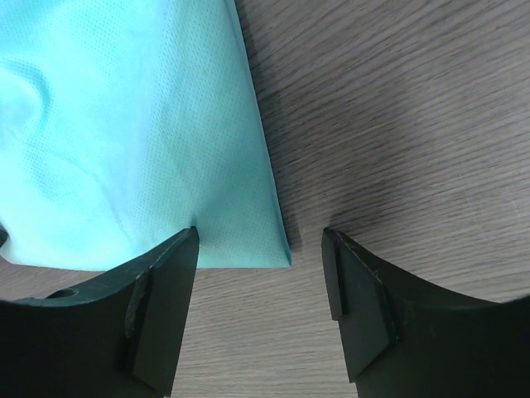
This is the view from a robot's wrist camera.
fingertip-to-cloth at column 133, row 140 lateral offset	left: 58 mm
remaining stroke from the jaw tips to the cloth	33 mm
